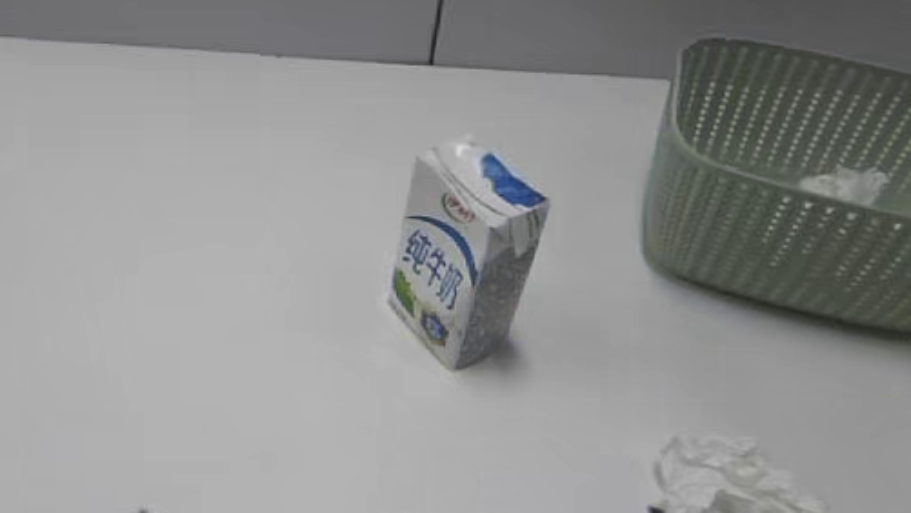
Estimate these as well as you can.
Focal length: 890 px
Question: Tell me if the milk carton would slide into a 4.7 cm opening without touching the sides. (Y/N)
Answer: N

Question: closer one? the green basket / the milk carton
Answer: The milk carton

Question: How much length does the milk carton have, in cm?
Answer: 10.7 cm

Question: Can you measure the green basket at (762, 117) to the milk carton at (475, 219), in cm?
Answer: 29.9 cm

